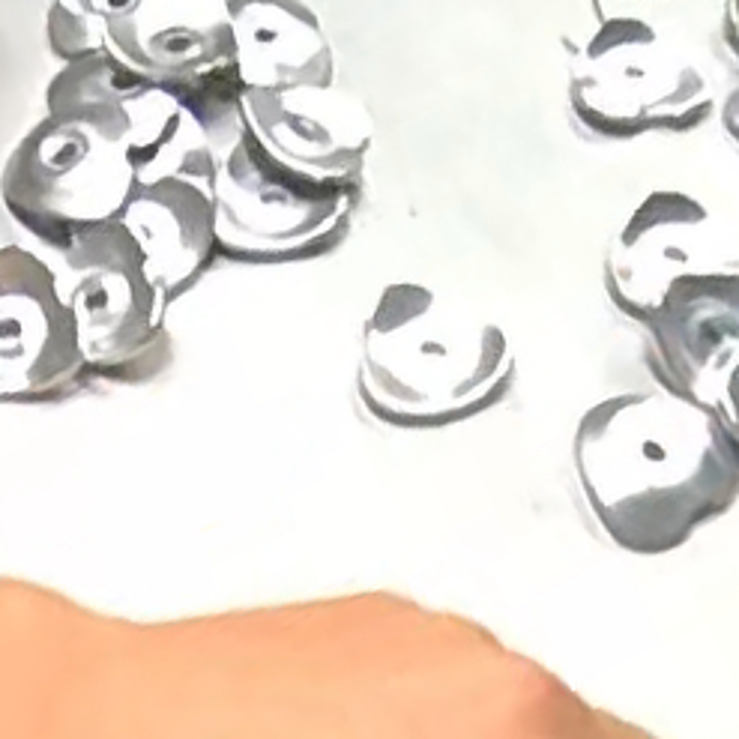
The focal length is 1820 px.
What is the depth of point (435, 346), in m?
0.426
